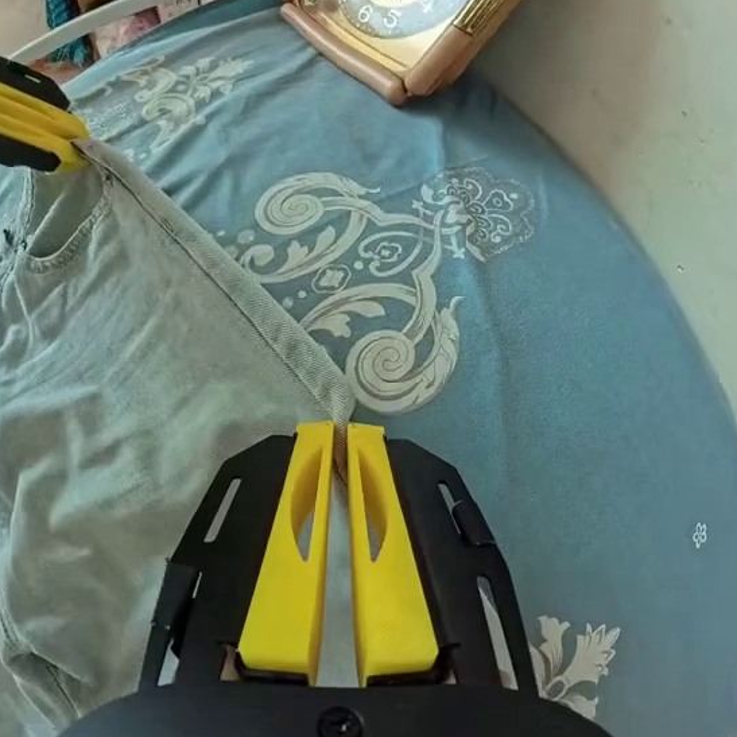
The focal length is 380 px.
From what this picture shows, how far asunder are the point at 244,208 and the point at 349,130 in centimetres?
14.1

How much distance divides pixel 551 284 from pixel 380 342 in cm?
16.1

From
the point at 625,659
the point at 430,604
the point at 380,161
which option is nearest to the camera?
the point at 430,604

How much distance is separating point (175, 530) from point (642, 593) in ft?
1.153

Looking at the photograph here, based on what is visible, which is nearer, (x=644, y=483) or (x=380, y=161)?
(x=644, y=483)

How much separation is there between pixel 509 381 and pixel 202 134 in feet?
1.215

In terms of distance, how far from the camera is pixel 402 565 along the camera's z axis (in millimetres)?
70

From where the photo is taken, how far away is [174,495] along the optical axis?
0.191 meters

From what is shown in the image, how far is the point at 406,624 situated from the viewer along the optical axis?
0.058m

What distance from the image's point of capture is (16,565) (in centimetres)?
14.5

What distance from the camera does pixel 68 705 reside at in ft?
0.434

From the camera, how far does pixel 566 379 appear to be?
0.273 meters

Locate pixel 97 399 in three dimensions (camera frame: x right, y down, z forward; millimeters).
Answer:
(-179, 14, 210)

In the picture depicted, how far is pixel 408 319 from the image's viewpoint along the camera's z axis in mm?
275

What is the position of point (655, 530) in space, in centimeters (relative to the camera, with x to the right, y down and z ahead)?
(24.1, 12.0, 24.0)

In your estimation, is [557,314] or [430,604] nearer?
[430,604]

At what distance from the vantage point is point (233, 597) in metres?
0.059

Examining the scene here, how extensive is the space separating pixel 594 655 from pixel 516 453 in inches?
6.89

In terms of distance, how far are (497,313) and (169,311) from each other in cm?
24.1

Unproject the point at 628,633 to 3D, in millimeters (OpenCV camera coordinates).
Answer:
(216, 198, 209)

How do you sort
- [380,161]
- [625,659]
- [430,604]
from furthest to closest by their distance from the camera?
[380,161] > [625,659] > [430,604]

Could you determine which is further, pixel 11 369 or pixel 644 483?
pixel 644 483

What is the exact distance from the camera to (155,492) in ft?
0.623
